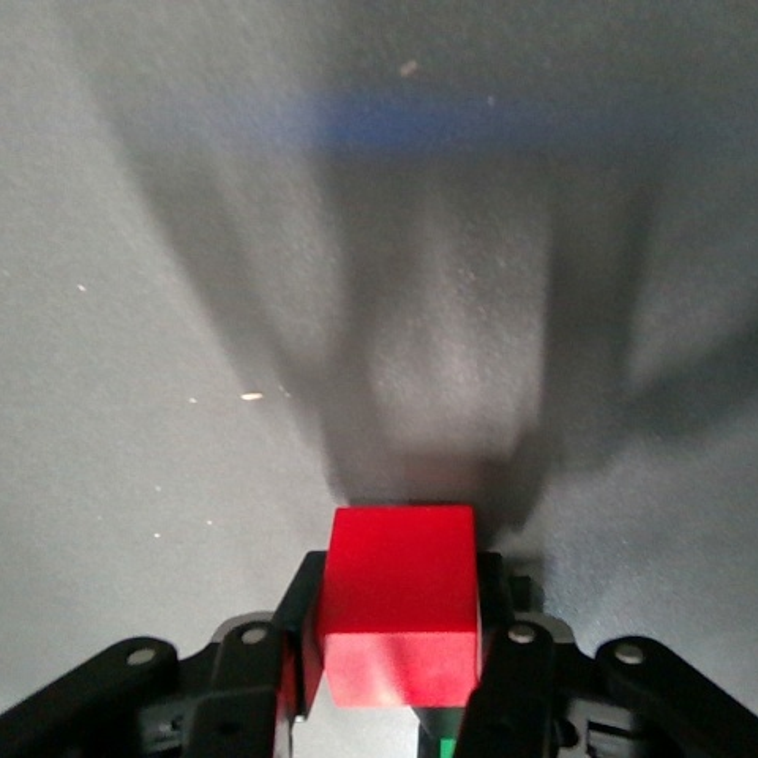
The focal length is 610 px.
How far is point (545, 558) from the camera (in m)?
0.171
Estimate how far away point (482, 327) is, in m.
0.120
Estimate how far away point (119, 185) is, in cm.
10.8
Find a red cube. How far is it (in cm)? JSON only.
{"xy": [400, 592], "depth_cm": 13.3}
